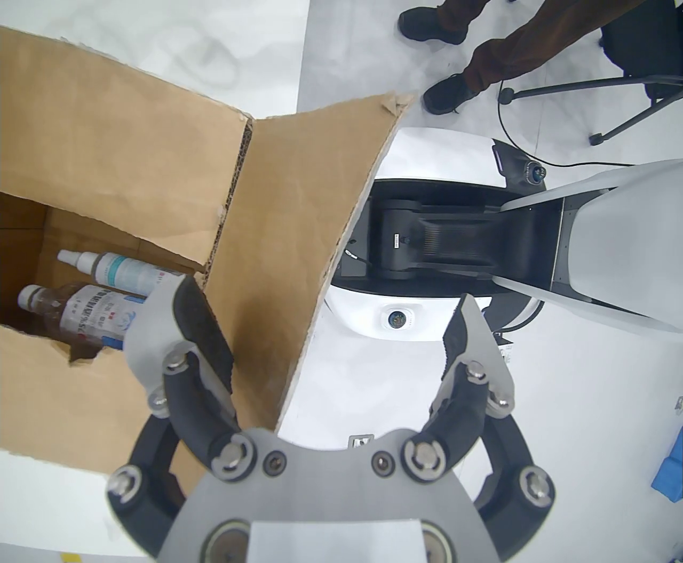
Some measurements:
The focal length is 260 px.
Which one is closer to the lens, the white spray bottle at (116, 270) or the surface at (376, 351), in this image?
The white spray bottle at (116, 270)
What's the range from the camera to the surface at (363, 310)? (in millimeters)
663 mm
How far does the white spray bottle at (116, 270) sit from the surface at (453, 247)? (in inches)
29.0 in
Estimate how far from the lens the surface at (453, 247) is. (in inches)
28.1 in
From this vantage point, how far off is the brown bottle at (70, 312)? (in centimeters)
25.2 cm
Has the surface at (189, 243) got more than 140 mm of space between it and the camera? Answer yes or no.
Yes
